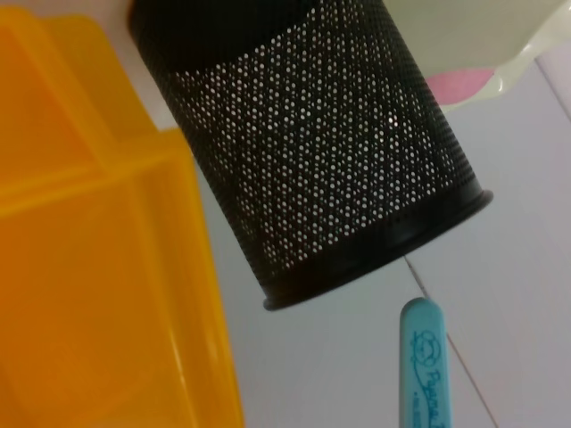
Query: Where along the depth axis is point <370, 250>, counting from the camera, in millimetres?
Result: 146 millimetres
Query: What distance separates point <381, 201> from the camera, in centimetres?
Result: 14.8 centimetres
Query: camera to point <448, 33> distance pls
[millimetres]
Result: 237 millimetres
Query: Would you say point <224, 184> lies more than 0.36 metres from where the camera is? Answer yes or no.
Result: no
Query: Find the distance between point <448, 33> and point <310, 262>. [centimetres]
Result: 14.0 centimetres
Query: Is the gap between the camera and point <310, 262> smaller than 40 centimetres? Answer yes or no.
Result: yes
